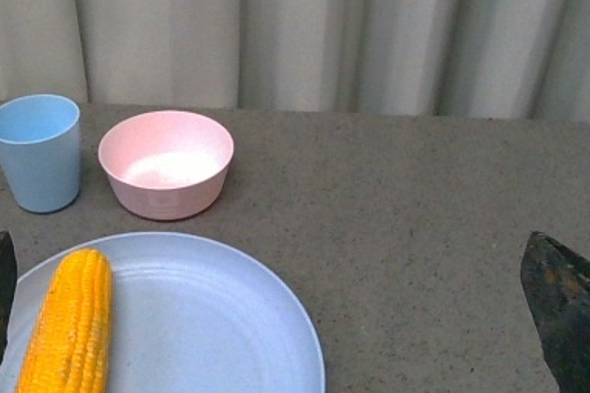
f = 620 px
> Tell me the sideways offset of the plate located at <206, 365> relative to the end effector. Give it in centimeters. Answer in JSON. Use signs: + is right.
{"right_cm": -0.9}
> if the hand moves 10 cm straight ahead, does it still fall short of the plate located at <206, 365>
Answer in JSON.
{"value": true}
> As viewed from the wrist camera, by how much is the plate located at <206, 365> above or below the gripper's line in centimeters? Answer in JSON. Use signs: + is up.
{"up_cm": -27.1}
